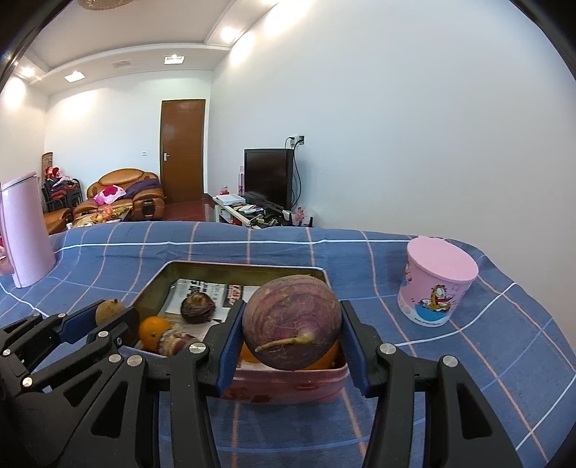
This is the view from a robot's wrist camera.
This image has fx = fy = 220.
### Tell me whether the purple fruit at pixel [292, 320] is closer to the camera than the tin at pixel [288, 383].
yes

### Can you tell how far point [229, 274] is from the camera, in cm?
around 27.1cm

### What's the distance between point [162, 309] and the tin at pixel [288, 383], in cm?
around 18.7cm

### Please estimate how far the purple fruit at pixel [292, 320] lies from point [253, 112]. In cm, please.
around 252.2cm

### Point [253, 112] is how far from the camera, in cm?
around 206.7cm

